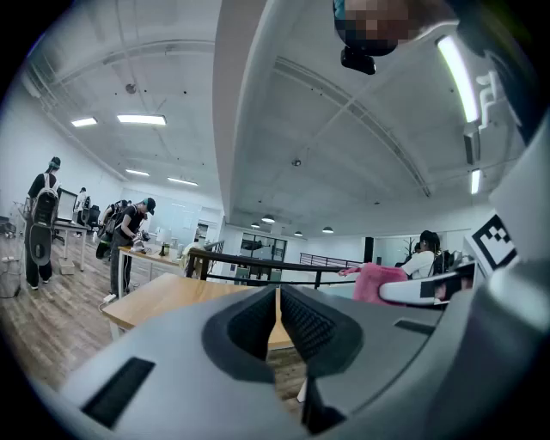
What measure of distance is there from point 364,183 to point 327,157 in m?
1.725

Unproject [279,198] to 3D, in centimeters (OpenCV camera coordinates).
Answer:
(21.6, -97.8, 558.0)

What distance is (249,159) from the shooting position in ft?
11.608

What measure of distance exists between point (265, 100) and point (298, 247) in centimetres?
623.0

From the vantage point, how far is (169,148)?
326.7 centimetres

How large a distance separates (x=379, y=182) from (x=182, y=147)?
6.372 meters

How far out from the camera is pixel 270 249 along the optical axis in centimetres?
642.1

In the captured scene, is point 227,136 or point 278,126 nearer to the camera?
point 227,136

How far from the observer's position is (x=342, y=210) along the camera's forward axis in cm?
565.0

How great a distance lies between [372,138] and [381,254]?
5.104m

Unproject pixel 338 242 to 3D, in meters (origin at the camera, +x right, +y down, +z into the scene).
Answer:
(3.280, 1.116, 6.253)

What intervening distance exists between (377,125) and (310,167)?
6.734ft

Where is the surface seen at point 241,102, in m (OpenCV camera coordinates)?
(-0.286, -1.009, 0.851)

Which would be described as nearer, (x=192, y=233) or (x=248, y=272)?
(x=192, y=233)

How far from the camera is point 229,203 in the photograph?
11.621 ft

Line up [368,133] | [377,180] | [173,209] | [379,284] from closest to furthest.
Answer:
[379,284], [368,133], [377,180], [173,209]

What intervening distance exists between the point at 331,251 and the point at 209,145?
689.1 cm

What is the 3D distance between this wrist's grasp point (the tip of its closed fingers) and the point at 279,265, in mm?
1411

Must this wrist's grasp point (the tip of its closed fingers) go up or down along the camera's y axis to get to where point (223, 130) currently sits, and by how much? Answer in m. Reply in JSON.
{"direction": "up", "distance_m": 0.941}

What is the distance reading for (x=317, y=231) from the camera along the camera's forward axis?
6.596m

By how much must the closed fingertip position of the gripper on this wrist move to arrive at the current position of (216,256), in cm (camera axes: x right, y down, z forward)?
(-60.1, 30.4, 111.1)

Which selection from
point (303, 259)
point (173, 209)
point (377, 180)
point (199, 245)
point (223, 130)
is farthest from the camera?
point (303, 259)

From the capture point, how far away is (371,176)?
3253 millimetres

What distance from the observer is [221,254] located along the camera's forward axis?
125.6cm

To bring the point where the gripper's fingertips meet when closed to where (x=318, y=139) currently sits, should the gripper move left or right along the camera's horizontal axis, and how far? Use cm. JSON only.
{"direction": "right", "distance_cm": 97.4}

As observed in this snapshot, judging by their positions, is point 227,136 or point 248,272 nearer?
point 227,136

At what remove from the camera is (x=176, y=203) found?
4.738 metres
